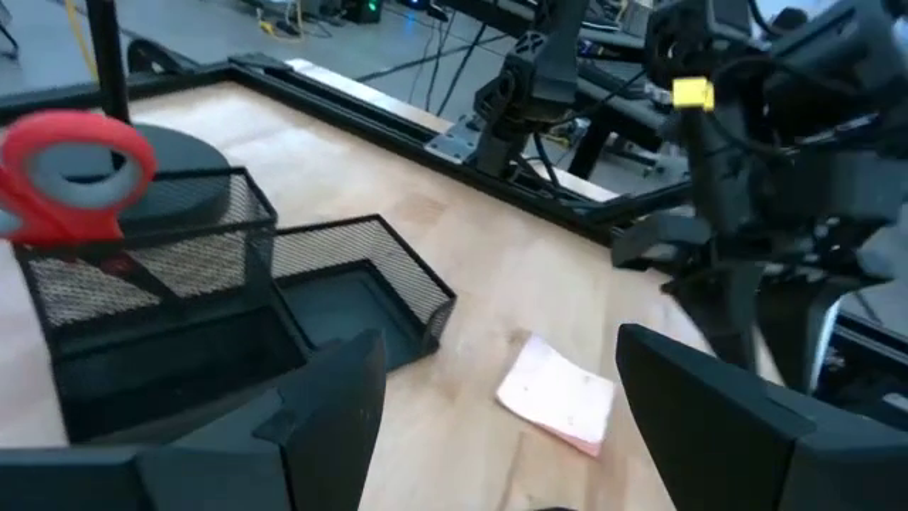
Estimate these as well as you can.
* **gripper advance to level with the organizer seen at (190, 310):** 13cm
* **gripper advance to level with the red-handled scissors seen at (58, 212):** 7cm
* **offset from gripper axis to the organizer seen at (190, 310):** 16cm left, 6cm down
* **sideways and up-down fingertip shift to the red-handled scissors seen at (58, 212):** 16cm left, 1cm up
